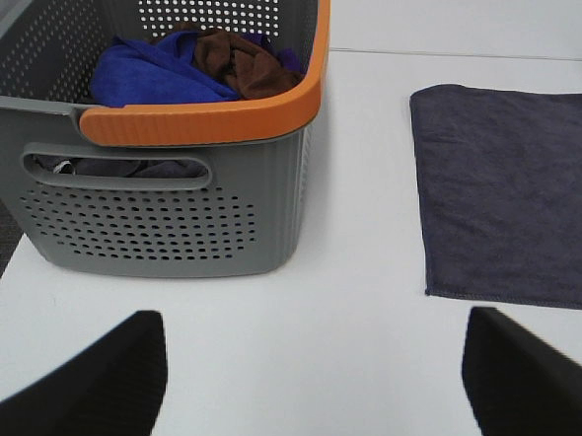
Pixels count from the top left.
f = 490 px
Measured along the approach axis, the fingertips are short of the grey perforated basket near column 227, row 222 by 24.3 centimeters.
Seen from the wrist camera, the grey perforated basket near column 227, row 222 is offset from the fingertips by 6.2 centimeters left.
